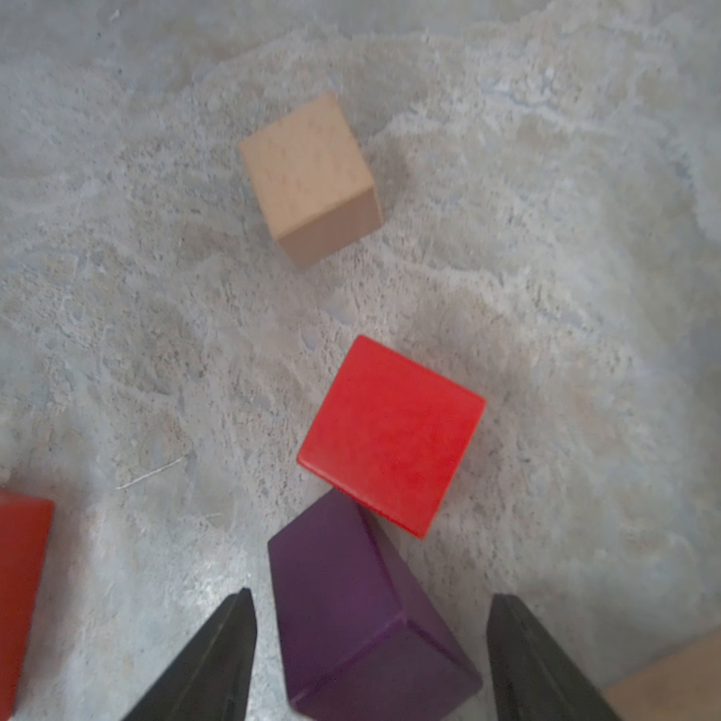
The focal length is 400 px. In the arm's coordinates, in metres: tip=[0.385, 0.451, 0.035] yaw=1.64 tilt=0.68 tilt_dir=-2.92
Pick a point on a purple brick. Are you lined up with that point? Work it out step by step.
Purple brick: pixel (377, 662)
Where the gripper would land if lowered straight down: (377, 601)
Offset right in the image ~ 0.002 m
Offset up in the image ~ -0.006 m
Image right, in the arm's axes = (cos(yaw), sin(yaw)) = (cos(1.64), sin(1.64)) = (-0.069, 0.998)
Image up, in the arm's axes = (-sin(yaw), cos(yaw)) = (-0.998, -0.069)
Move = offset right * image right + offset up * image up = 0.002 * (-0.069, 0.998) + (-0.006) * (-0.998, -0.069) = (0.006, 0.002) m
Goal = tip + move = (0.385, 0.451) + (0.006, 0.002) = (0.391, 0.453) m
Distance to move = sqrt(0.006**2 + 0.002**2) = 0.006 m
Lined up (within 0.02 m)? 0.006 < 0.02, so yes
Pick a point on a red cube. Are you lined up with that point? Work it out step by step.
Red cube: pixel (389, 437)
Where the gripper would land if lowered straight down: (377, 601)
Offset right in the image ~ 0.004 m
Offset up in the image ~ 0.035 m
Image right, in the arm's axes = (cos(yaw), sin(yaw)) = (cos(1.64), sin(1.64)) = (-0.069, 0.998)
Image up, in the arm's axes = (-sin(yaw), cos(yaw)) = (-0.998, -0.069)
Move = offset right * image right + offset up * image up = 0.004 * (-0.069, 0.998) + 0.035 * (-0.998, -0.069) = (-0.035, 0.002) m
Goal = tip + move = (0.385, 0.451) + (-0.035, 0.002) = (0.350, 0.453) m
Distance to move = sqrt((-0.035)**2 + 0.002**2) = 0.035 m
Lined up (within 0.02 m)? 0.035 >= 0.02, so no
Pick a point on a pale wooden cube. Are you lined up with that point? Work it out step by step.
Pale wooden cube: pixel (309, 171)
Where the gripper would land if lowered straight down: (377, 601)
Offset right in the image ~ -0.018 m
Offset up in the image ~ 0.099 m
Image right, in the arm's axes = (cos(yaw), sin(yaw)) = (cos(1.64), sin(1.64)) = (-0.069, 0.998)
Image up, in the arm's axes = (-sin(yaw), cos(yaw)) = (-0.998, -0.069)
Move = offset right * image right + offset up * image up = -0.018 * (-0.069, 0.998) + 0.099 * (-0.998, -0.069) = (-0.098, -0.025) m
Goal = tip + move = (0.385, 0.451) + (-0.098, -0.025) = (0.287, 0.426) m
Distance to move = sqrt((-0.098)**2 + (-0.025)**2) = 0.101 m
Lined up (within 0.02 m)? 0.101 >= 0.02, so no
